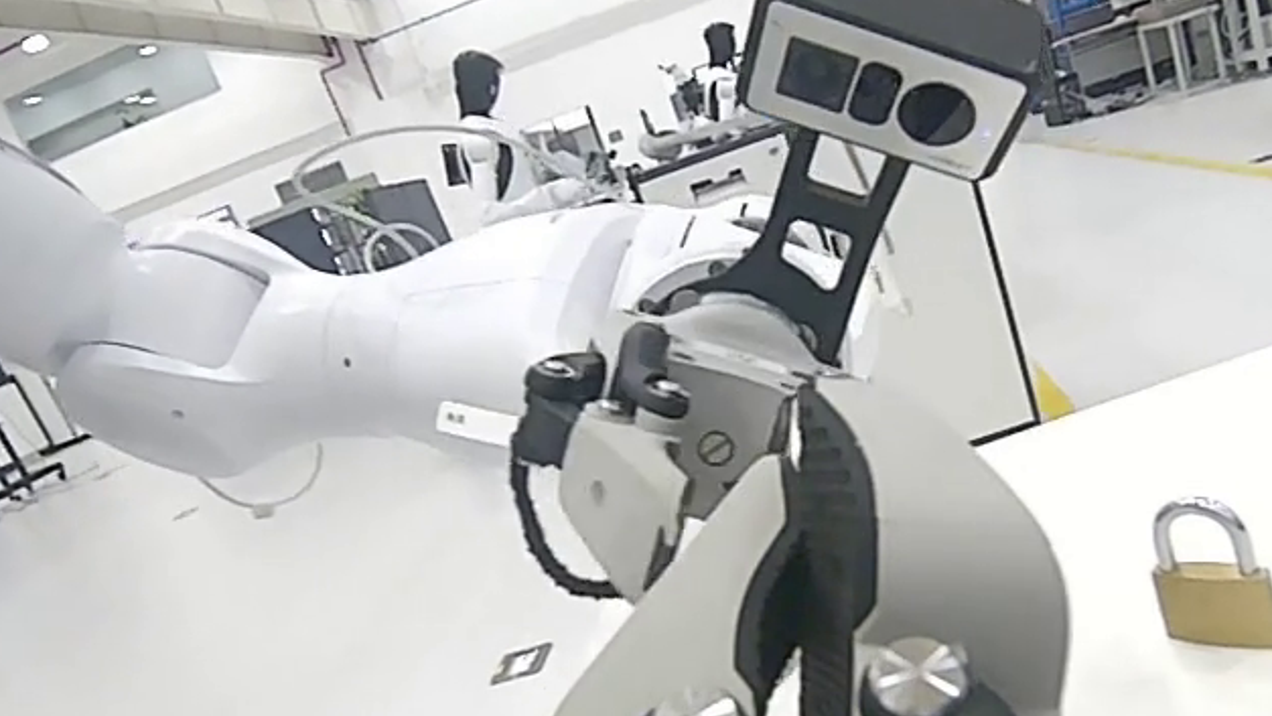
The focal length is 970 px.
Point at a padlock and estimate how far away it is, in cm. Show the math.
Position in the image: (1216, 579)
Edge pixels: (1155, 592), (1259, 566)
Apparent span = √((1259 - 1155)² + (592 - 566)²) = 107 px
Real span ≈ 4.1 cm
Depth = focal length · real span / apparent span = 970 · 4.1 / 107 = 37.2 cm
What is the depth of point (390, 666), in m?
2.774
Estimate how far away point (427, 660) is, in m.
2.733
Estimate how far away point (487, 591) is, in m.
3.069
